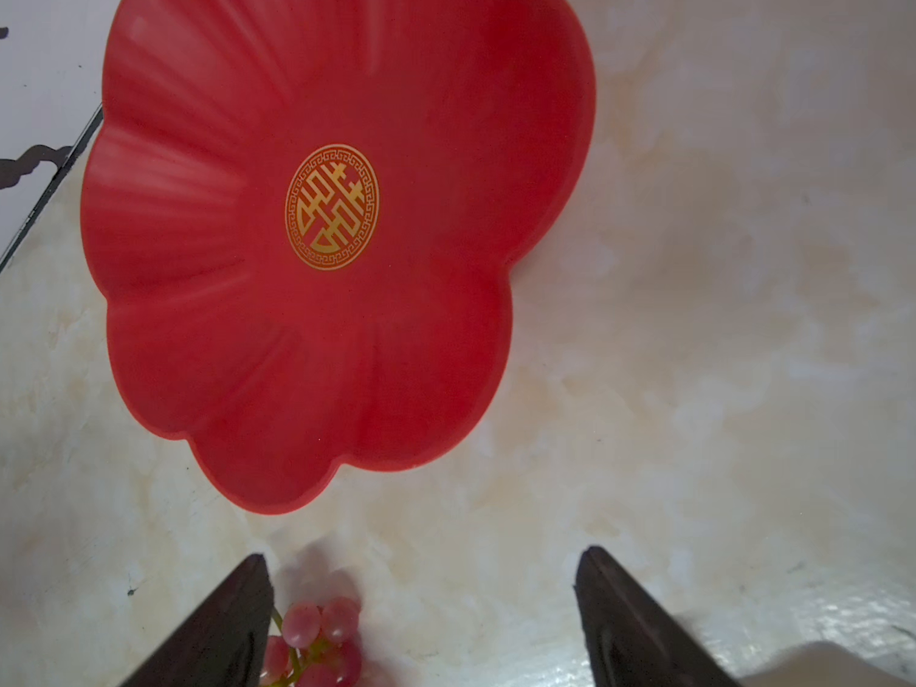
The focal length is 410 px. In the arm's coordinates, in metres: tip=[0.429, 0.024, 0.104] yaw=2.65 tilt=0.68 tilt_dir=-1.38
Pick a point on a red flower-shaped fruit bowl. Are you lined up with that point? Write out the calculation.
Red flower-shaped fruit bowl: pixel (340, 150)
Where the gripper would land if it went straight down: (516, 474)
Offset right in the image ≈ -0.086 m
Offset up in the image ≈ 0.147 m
Image right, in the arm's axes = (cos(yaw), sin(yaw)) = (cos(2.65), sin(2.65)) = (-0.882, 0.472)
Image up, in the arm's axes = (-sin(yaw), cos(yaw)) = (-0.472, -0.882)
Move = offset right × image right + offset up × image up = -0.086 × (-0.882, 0.472) + 0.147 × (-0.472, -0.882) = (0.006, -0.170) m
Target = tip + move = (0.429, 0.024) + (0.006, -0.170) = (0.435, -0.146) m
Length of the move = √(0.006² + (-0.170)²) = 0.170 m
Lined up (within 0.02 m)? 0.170 ≥ 0.02, so no
